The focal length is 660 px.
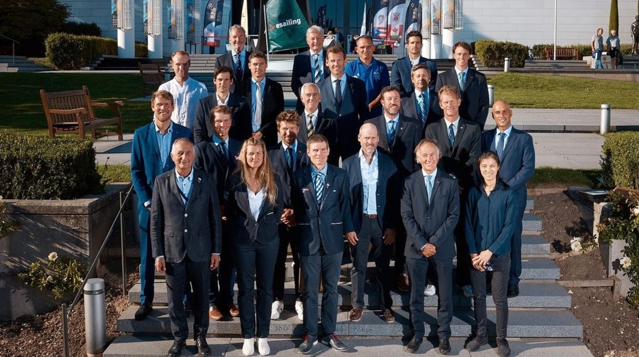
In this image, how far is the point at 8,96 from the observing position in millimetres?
18203

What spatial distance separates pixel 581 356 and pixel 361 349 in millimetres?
2013

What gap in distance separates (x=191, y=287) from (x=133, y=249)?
1.51 metres

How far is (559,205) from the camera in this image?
27.3 feet

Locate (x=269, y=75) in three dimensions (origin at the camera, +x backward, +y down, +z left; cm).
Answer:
(-2220, -349, 169)

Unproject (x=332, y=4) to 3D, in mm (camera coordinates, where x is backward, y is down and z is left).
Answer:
(-50188, -13285, -959)

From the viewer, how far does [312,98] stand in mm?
6391

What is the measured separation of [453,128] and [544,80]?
62.3 feet

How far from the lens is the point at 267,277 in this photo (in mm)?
5844

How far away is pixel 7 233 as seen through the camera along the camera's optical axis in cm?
732

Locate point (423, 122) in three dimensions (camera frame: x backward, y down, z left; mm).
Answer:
(-7121, -608, -1130)

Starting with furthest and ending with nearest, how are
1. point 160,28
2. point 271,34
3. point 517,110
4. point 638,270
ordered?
point 160,28 > point 517,110 > point 271,34 > point 638,270

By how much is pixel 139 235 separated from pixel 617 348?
5.32 m

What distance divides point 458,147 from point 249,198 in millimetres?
2194

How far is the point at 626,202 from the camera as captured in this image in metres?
7.14

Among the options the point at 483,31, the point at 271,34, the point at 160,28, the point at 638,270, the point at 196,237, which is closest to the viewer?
the point at 196,237

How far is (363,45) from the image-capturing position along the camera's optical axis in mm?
7293

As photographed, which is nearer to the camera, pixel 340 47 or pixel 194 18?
pixel 340 47

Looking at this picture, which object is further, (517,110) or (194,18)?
(194,18)

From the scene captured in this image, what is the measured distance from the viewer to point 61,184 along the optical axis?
7.54m

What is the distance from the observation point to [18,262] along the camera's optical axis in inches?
294

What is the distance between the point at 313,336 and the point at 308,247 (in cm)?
83

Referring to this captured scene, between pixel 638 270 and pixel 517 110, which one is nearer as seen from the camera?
pixel 638 270
